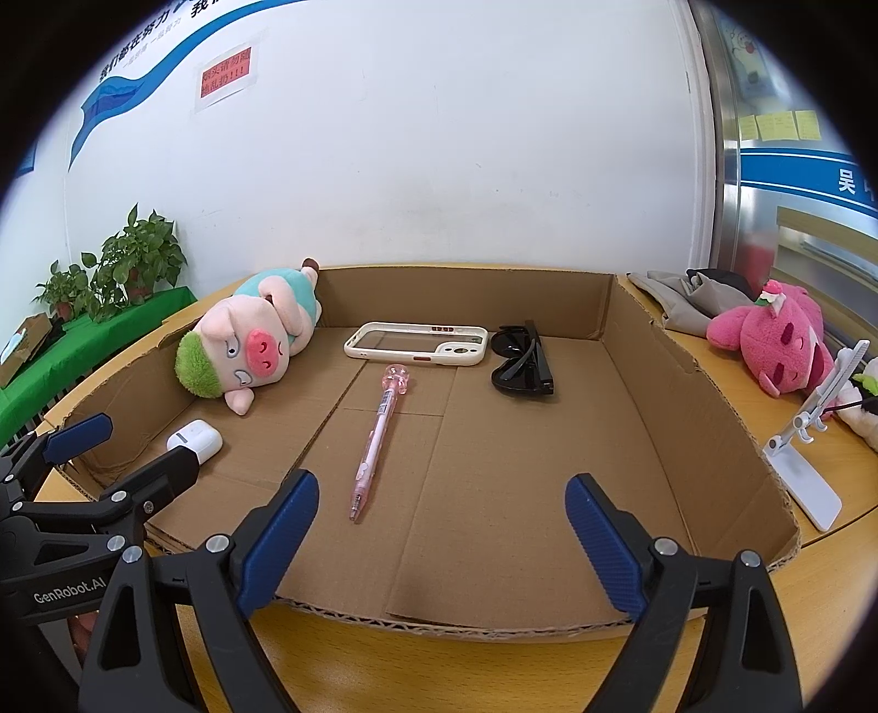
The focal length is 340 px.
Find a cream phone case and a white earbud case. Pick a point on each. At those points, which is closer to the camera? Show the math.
Cream phone case: at (417, 343), depth ≈ 37.0 cm
White earbud case: at (195, 439), depth ≈ 19.7 cm
Compare the depths: 19.7 < 37.0
Answer: white earbud case
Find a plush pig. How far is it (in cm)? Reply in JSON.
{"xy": [247, 343], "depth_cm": 25.3}
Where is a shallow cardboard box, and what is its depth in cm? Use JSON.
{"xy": [686, 395], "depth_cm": 17.7}
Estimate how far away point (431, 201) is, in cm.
76.1
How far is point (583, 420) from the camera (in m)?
0.251
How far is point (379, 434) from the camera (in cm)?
23.4
